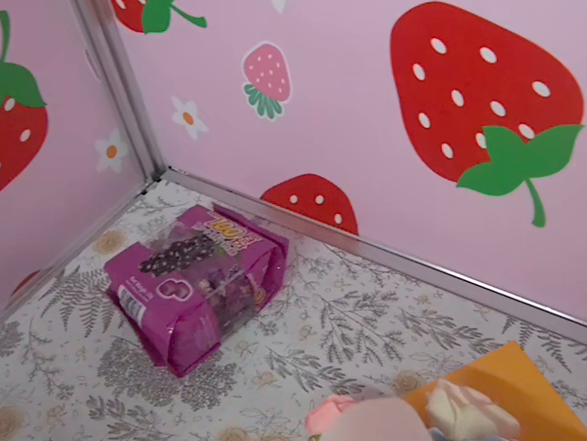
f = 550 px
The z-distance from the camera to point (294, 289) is 627mm.
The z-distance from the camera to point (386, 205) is 629mm.
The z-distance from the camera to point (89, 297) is 669mm.
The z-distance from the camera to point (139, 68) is 751mm.
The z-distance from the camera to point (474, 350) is 537mm.
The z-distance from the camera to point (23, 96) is 680mm.
